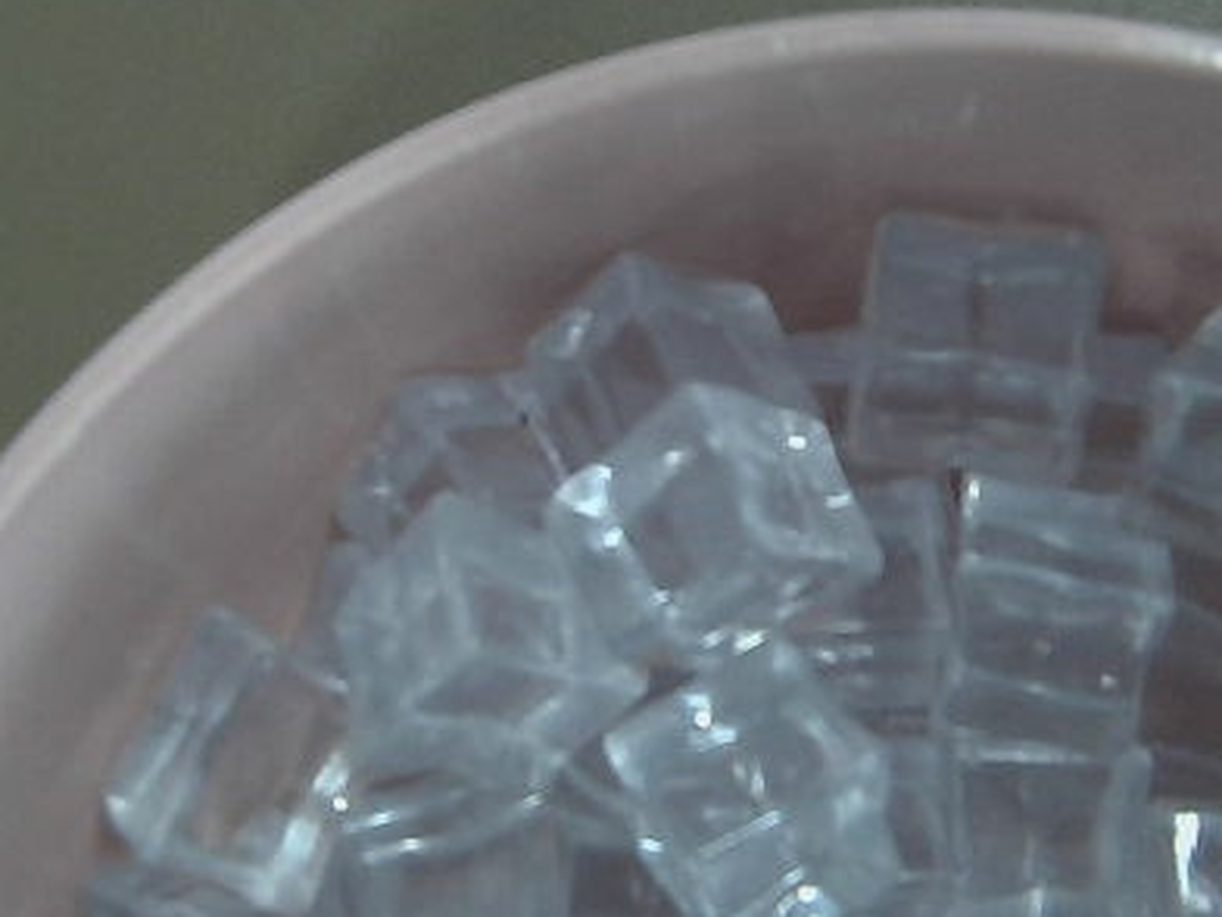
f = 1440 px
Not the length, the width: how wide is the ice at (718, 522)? About 3.0 cm
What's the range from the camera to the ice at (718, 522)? About 14.7 cm
